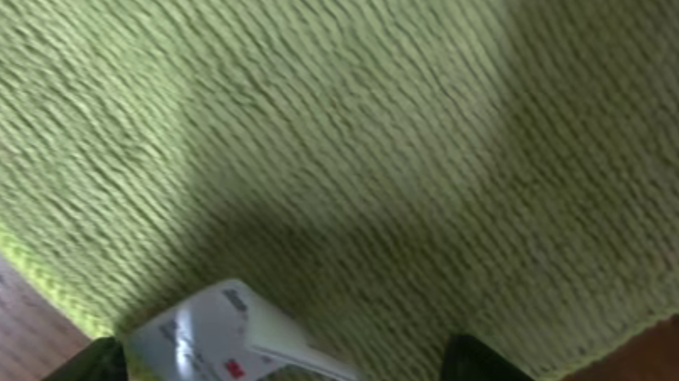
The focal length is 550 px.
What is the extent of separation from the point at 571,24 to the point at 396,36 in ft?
0.10

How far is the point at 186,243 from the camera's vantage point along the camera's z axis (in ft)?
0.31

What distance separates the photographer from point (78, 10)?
0.260ft

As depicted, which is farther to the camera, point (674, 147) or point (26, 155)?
point (674, 147)

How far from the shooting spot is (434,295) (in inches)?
4.23

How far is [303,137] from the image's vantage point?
0.09 m

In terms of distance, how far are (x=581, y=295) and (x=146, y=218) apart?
8.5 cm

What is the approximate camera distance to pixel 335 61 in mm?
90

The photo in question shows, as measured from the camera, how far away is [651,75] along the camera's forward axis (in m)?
0.10

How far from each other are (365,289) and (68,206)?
0.06m

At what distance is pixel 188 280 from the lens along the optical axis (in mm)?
97

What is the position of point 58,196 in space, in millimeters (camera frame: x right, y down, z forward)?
(-47, 1, 88)

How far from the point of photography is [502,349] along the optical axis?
11.4 centimetres

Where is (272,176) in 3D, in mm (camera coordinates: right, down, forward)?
(-12, -2, 94)

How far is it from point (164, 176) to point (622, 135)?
82 mm

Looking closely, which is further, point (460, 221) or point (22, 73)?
point (460, 221)

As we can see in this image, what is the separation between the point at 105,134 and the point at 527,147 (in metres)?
0.07

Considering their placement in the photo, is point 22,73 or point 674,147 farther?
point 674,147

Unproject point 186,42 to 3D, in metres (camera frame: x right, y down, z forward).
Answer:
(-0.024, -0.023, 0.084)

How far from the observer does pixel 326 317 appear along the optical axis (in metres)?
0.10

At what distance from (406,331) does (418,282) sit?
11 millimetres
